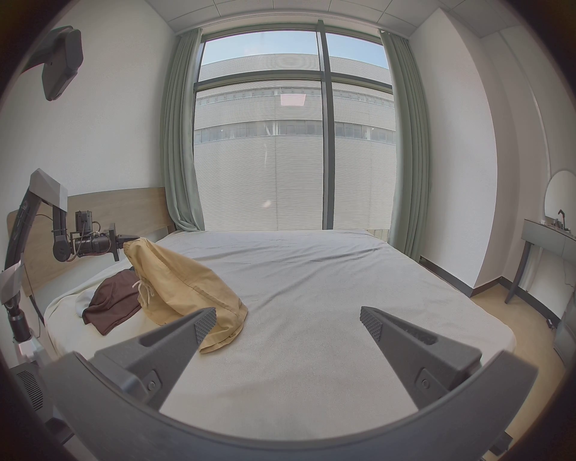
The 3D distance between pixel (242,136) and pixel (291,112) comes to 0.55 m.
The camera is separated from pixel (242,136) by 1.39 m.
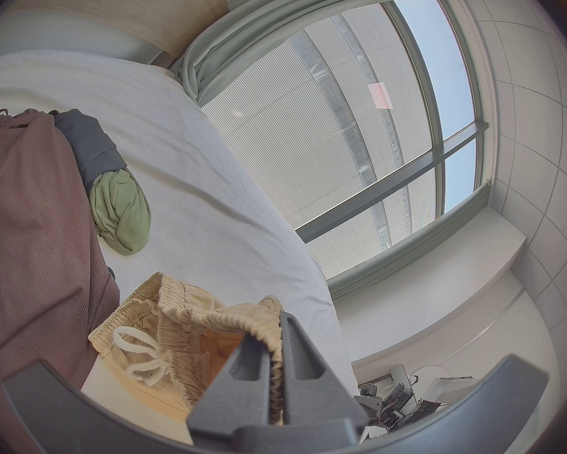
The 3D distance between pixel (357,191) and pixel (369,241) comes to 0.58 m.
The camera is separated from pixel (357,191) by 1.47 m.
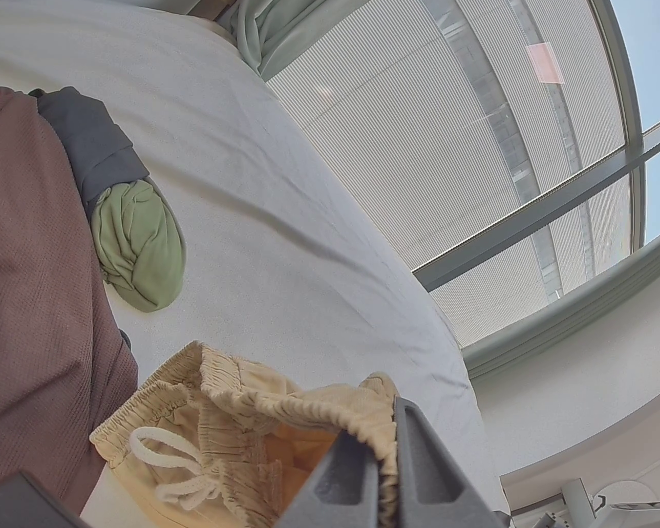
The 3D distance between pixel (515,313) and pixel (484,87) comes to 1.47 m.
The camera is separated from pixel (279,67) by 0.91 m.
